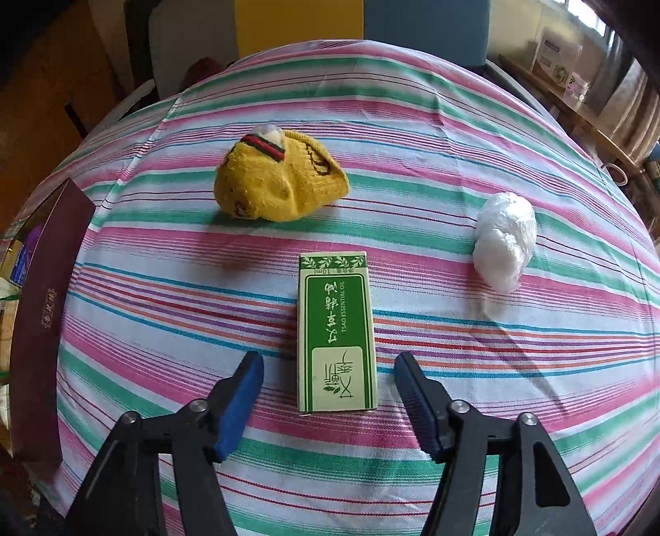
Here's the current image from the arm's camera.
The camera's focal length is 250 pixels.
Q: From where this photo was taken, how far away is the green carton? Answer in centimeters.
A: 10.2 centimeters
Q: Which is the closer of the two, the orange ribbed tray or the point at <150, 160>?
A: Orange ribbed tray not found
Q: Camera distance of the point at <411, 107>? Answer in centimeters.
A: 20.6 centimeters
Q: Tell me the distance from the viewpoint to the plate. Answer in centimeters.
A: No plate visible
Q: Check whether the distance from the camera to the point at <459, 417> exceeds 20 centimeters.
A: No
